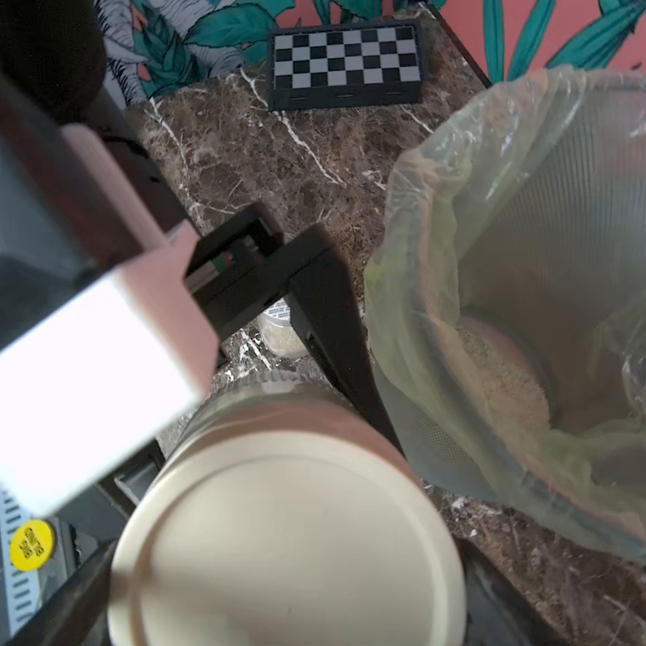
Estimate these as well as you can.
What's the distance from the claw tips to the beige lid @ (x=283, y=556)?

15 millimetres.

